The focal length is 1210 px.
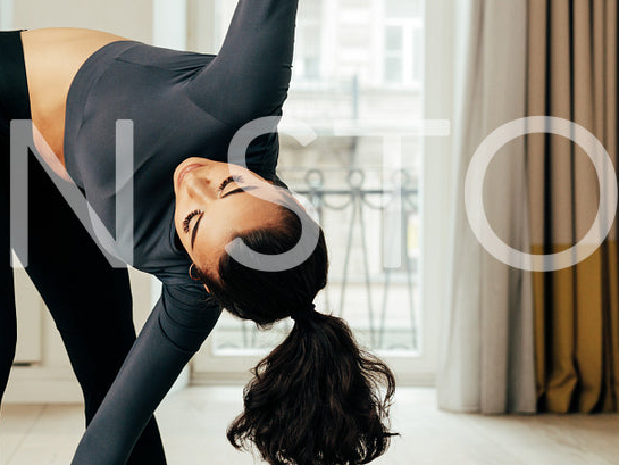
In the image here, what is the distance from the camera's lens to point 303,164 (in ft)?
14.6

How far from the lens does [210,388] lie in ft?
14.0

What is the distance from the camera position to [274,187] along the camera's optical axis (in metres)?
1.39

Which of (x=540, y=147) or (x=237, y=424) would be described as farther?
(x=540, y=147)

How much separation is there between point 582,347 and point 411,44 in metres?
1.26

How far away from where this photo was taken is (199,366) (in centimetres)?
437

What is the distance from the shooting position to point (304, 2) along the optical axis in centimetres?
446

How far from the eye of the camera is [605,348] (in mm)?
4016

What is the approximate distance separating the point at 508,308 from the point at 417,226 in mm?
614

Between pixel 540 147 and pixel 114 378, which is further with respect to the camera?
pixel 540 147

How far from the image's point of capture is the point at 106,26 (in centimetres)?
384

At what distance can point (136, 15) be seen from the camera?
12.6 ft

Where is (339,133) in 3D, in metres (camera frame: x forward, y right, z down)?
(4.44, 0.10, -0.36)

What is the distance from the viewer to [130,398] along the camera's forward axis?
1436mm

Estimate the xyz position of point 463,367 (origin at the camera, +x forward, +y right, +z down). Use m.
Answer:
(3.96, 0.50, 0.44)

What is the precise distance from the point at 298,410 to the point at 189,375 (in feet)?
9.45

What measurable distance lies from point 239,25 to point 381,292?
321 centimetres

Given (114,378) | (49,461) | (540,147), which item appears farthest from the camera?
(540,147)

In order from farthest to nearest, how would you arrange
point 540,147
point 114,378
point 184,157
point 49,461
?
1. point 540,147
2. point 49,461
3. point 114,378
4. point 184,157

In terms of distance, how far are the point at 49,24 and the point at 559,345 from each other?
1958 mm

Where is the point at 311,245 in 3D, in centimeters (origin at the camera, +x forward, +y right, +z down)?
(134, 0, 1)

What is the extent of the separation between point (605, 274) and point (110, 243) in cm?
276
